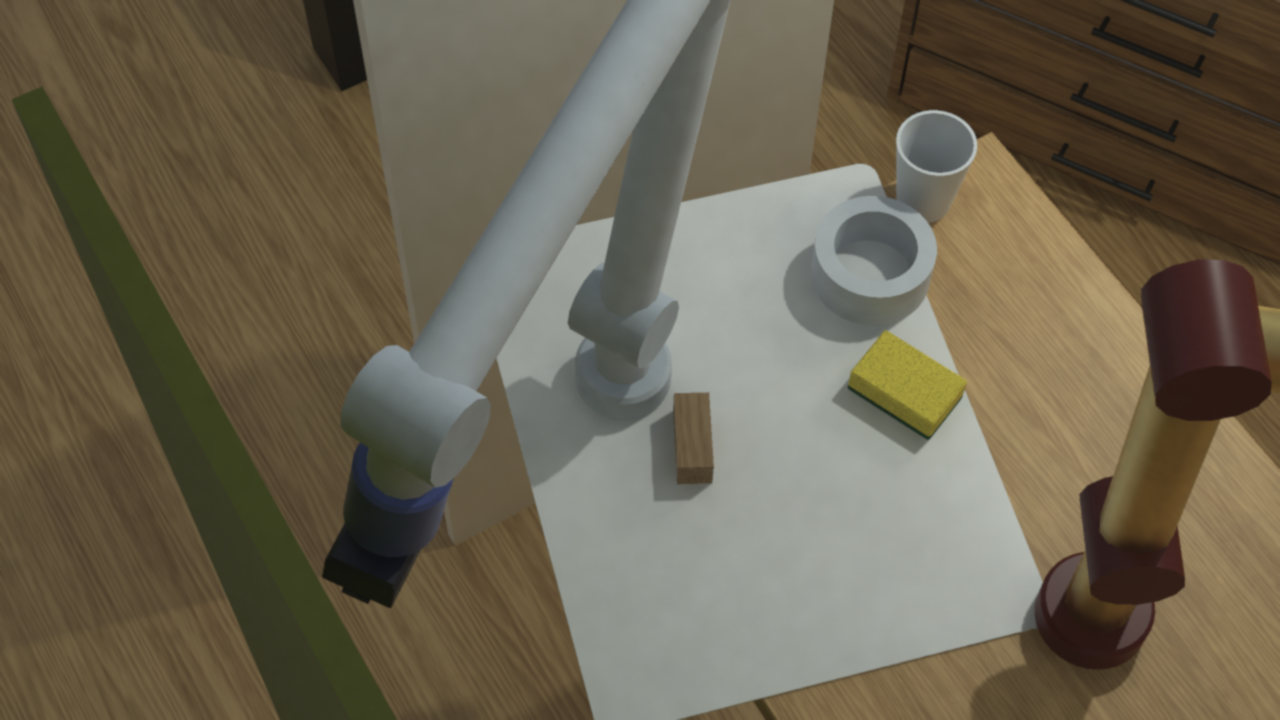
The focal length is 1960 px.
the depth at the sponge located at (906, 384) in meters? A rough figure will do. Just the number.

1.7

What's the camera depth reading for the cup located at (932, 152) in meters? A rough figure will do. Just the number.

1.8

depth of the spot at (604, 307)
I need it in meters. A rough figure will do. Just the number.

1.6

what depth is the block located at (693, 438) at
I need it in meters. A rough figure will do. Just the number.

1.7

What distance is there between the sponge located at (906, 384) and the spot at (1187, 175) in meters? A rough figure will do. Just the number.

1.3

From the camera's point of view, which is nearer: the spot at (718, 59) or the spot at (622, 346)?

spot at (622, 346)

